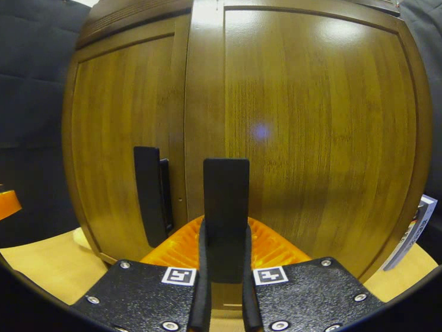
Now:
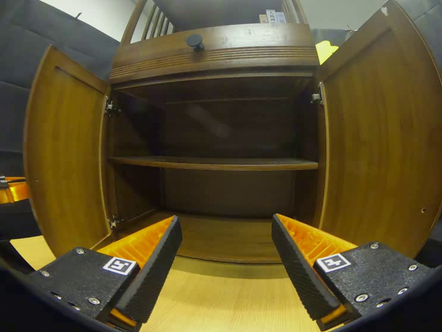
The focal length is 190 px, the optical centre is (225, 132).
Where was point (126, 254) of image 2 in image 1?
on the gripper
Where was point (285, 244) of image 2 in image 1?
on the gripper
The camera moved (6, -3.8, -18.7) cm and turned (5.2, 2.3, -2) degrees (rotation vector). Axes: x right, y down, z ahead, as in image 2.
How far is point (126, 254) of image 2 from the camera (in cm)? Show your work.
In image 1: it moves with the camera, so can't triangulate
Depth by eye ~ 7.5 cm
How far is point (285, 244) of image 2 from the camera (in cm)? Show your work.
In image 1: it moves with the camera, so can't triangulate
Depth by eye ~ 10.1 cm
